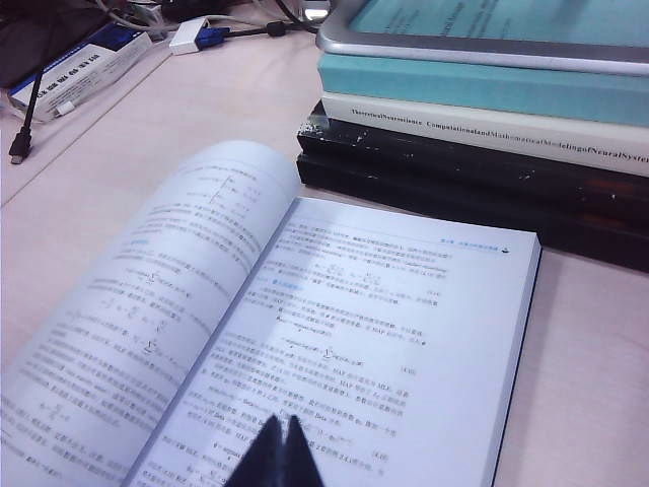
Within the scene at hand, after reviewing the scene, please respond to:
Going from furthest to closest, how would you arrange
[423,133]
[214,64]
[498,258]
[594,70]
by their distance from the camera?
[214,64]
[423,133]
[498,258]
[594,70]

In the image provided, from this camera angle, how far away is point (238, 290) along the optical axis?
332 millimetres

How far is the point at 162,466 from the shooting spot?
0.266m

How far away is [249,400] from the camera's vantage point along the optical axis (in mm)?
281

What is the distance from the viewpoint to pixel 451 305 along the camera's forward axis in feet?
0.952

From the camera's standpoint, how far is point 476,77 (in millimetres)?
296

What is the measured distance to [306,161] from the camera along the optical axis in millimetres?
389

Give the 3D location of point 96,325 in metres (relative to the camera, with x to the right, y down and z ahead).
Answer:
(-0.139, 0.050, 0.276)

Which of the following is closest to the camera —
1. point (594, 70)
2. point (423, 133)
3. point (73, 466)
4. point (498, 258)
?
point (73, 466)

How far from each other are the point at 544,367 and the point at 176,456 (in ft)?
0.716

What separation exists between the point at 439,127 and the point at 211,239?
0.178 metres

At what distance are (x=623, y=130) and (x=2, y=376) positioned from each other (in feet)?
1.344

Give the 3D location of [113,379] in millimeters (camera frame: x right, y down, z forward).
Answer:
(-120, 76, 255)

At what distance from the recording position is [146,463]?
0.268 m

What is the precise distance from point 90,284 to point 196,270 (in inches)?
2.91

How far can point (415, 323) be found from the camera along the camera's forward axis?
289mm

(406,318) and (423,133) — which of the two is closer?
(406,318)

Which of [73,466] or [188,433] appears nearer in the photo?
[73,466]

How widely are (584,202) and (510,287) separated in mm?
70

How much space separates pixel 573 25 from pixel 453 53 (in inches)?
3.01

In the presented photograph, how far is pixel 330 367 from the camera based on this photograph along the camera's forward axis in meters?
0.283

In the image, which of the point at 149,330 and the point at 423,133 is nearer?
the point at 149,330

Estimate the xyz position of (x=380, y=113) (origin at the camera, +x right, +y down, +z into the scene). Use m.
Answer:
(0.038, -0.097, 0.349)
